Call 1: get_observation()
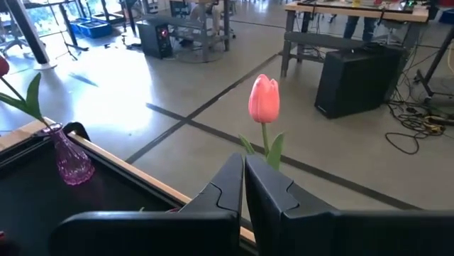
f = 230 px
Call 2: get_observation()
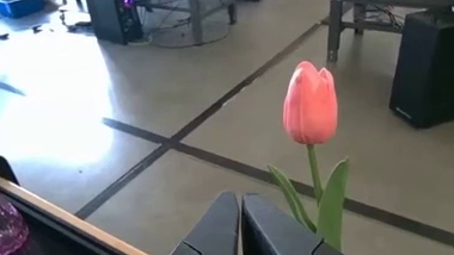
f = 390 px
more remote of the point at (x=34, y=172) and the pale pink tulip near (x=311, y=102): The point at (x=34, y=172)
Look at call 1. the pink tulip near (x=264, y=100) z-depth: 0.22 m
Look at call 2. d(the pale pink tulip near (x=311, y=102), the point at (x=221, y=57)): 2.95 m
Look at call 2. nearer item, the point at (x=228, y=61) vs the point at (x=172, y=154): The point at (x=172, y=154)
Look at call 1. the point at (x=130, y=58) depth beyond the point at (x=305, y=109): 1.25 m
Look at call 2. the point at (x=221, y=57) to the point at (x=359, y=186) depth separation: 1.33 m
